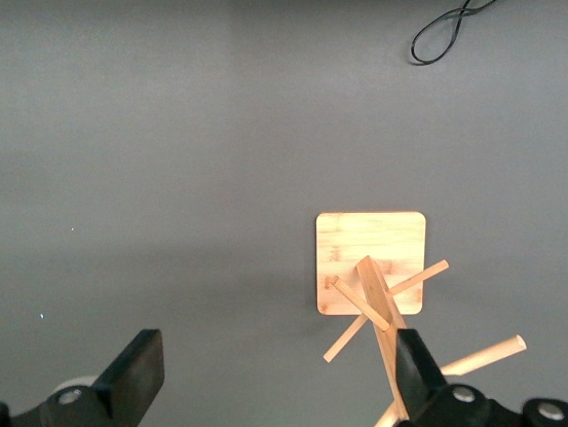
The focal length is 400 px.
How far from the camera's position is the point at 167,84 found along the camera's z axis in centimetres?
57.2

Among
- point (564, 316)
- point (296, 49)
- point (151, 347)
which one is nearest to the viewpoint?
point (151, 347)

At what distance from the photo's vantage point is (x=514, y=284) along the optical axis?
1.962 ft

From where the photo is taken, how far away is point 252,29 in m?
0.548

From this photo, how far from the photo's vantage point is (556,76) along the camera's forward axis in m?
0.532

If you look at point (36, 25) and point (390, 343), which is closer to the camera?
point (390, 343)

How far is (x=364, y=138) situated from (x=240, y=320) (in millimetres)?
342

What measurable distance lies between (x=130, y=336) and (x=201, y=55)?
457 mm

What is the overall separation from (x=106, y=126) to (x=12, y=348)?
0.410m

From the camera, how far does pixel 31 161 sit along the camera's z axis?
0.610 m

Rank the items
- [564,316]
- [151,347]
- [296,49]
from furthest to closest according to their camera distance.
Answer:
[564,316], [296,49], [151,347]

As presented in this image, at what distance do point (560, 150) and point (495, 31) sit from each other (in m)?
0.194

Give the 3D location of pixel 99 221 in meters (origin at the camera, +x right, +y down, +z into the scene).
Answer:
(-0.285, 0.012, 0.622)

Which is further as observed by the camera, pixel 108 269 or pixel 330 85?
pixel 108 269

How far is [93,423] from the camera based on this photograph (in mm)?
93

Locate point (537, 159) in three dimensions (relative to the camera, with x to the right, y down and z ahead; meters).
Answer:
(0.368, -0.077, 0.557)

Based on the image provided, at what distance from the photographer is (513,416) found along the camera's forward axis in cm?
10.2

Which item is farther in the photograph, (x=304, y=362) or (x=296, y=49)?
(x=304, y=362)

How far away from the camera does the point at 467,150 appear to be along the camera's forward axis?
0.561m

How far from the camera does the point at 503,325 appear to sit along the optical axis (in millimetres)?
613

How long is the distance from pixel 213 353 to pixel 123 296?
170 mm

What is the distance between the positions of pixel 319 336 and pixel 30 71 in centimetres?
59.0

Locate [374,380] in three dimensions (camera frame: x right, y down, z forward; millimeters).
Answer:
(147, 271, 647)
